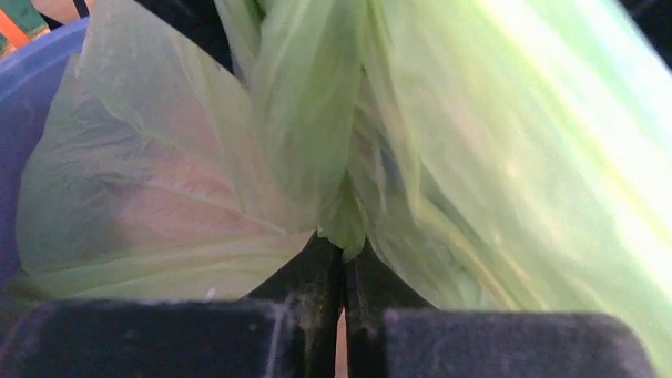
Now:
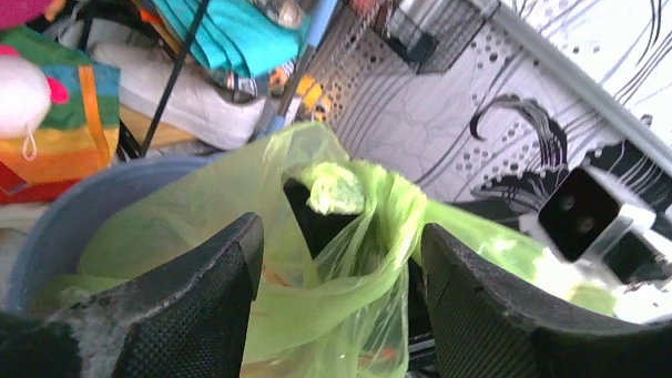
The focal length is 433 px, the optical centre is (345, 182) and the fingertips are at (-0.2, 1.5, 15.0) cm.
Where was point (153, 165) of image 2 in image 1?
[23, 66]
